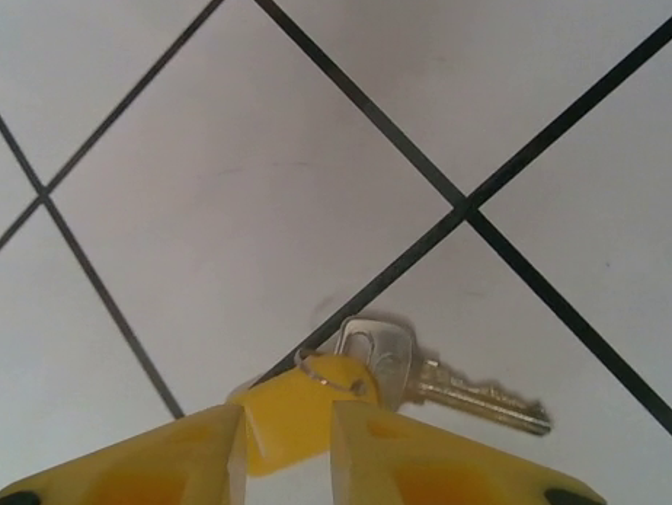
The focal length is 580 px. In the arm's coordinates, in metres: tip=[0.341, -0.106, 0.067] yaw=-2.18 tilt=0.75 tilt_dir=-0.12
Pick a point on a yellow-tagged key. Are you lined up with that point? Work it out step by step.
Yellow-tagged key: pixel (415, 374)
Where the gripper would land, going straight down: (379, 393)
Offset right in the image ≈ 0.009 m
Offset up in the image ≈ 0.005 m
Image right, in the arm's axes = (cos(yaw), sin(yaw)) = (cos(-2.18), sin(-2.18)) = (-0.572, -0.820)
Image up, in the arm's axes = (-sin(yaw), cos(yaw)) = (0.820, -0.572)
Move = offset right * image right + offset up * image up = 0.009 * (-0.572, -0.820) + 0.005 * (0.820, -0.572) = (-0.001, -0.010) m
Target = tip + move = (0.341, -0.106) + (-0.001, -0.010) = (0.340, -0.116) m
Distance to move = sqrt((-0.001)^2 + (-0.010)^2) = 0.010 m
Lined up (within 0.02 m)? 0.010 < 0.02, so yes
